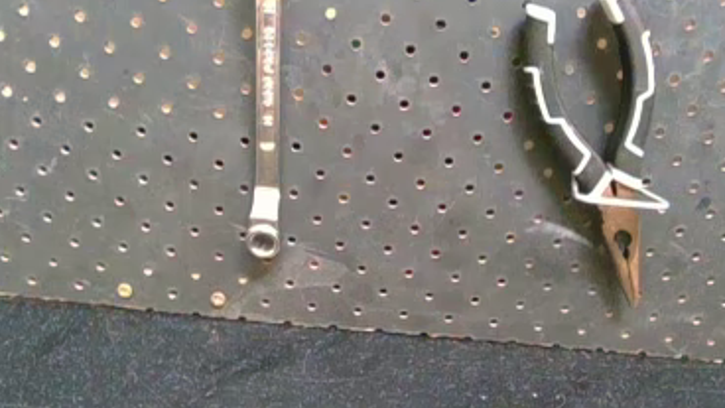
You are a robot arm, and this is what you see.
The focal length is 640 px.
Query: Can you tell how far the spot at (619, 284) is from the camera?
Result: About 34.7 cm.
Query: How far is the spot at (243, 105) from where the picture was taken?
Result: About 31.8 cm.
Query: Find out if the spot at (645, 395) is farther than 20 cm from the camera
Result: Yep.
Query: The spot at (44, 306) and the spot at (138, 73): distance?
Result: About 14.6 cm.
Query: How far does the spot at (702, 263) lie from the point of view of this shot?
Result: About 34.1 cm.
Query: What's the range from the camera to the spot at (138, 73)?
Result: About 31.4 cm.
Query: From this vantage point, how far off is the spot at (48, 64)?
Result: About 31.4 cm.
